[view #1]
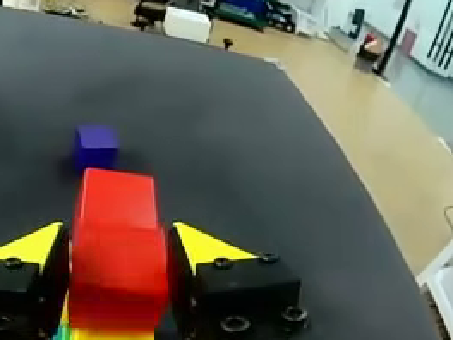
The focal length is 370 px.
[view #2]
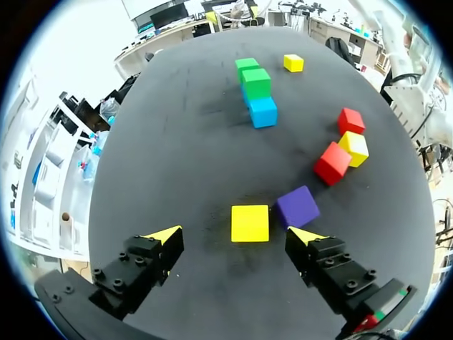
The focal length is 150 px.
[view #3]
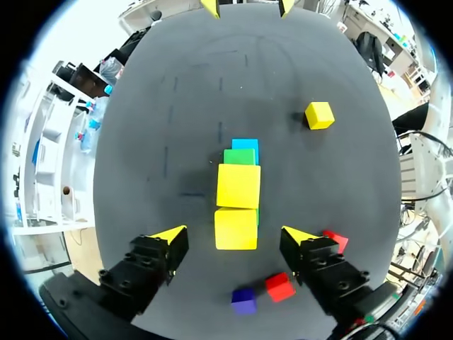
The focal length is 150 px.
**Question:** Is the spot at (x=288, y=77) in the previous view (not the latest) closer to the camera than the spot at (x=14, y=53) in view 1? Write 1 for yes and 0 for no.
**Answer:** 1

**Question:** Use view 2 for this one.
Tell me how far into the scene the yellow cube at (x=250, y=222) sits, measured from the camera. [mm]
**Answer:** Approximately 114 millimeters.

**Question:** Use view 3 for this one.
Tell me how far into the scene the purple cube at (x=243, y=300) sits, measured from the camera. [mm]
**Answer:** Approximately 148 millimeters.

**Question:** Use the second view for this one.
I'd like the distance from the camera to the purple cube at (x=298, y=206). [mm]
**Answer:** Approximately 112 millimeters.

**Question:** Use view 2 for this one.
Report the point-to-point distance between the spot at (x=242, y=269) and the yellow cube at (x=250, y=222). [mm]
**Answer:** Approximately 56 millimeters.

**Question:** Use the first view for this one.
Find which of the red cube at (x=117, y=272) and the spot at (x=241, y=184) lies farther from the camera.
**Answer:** The spot at (x=241, y=184).

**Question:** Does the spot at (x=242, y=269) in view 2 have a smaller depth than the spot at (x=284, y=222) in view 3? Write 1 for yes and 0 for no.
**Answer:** 1

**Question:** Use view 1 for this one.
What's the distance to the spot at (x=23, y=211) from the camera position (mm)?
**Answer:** Approximately 243 millimeters.

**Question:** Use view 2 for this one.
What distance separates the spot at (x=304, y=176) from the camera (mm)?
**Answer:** Approximately 151 millimeters.

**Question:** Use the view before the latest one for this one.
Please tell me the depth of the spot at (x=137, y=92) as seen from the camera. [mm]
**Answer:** Approximately 331 millimeters.

